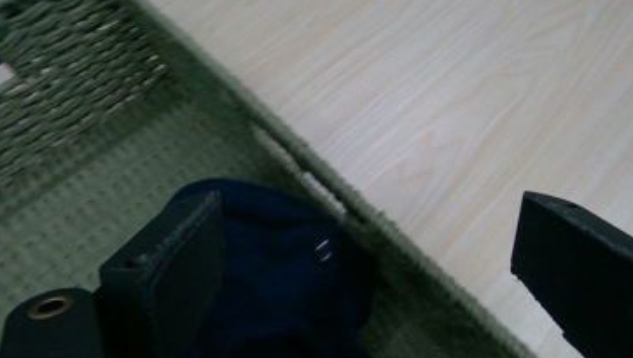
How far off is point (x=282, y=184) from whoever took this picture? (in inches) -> 11.4 in
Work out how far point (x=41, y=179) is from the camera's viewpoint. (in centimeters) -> 31.1 cm
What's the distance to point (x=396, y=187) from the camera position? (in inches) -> 11.5 in
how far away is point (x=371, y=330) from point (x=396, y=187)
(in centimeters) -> 10.8 cm
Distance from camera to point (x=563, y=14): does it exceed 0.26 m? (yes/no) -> yes
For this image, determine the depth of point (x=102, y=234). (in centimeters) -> 28.6 cm
